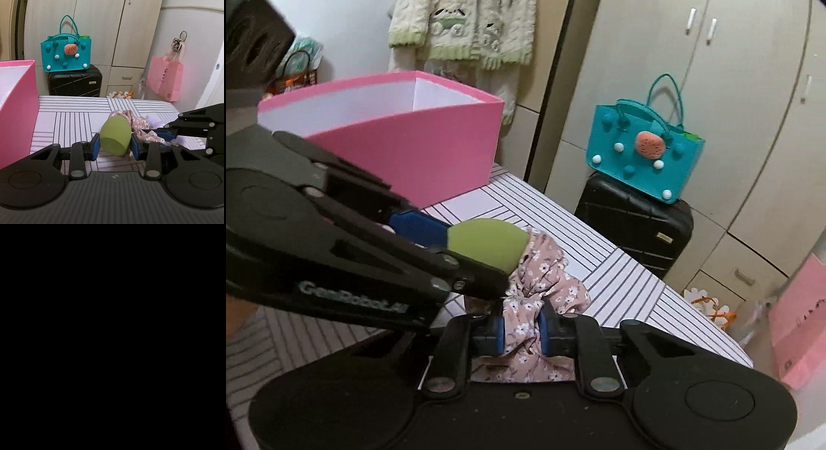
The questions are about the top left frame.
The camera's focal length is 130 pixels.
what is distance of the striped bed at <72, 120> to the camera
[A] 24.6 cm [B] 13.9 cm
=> A
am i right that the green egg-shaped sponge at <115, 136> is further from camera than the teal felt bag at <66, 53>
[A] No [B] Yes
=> A
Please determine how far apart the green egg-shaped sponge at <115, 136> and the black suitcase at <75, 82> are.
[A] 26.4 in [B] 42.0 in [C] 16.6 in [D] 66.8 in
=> A
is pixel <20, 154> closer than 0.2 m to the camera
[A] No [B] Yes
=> B
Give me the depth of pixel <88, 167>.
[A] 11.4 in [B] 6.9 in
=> B
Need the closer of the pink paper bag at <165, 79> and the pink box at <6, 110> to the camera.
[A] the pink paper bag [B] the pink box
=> B
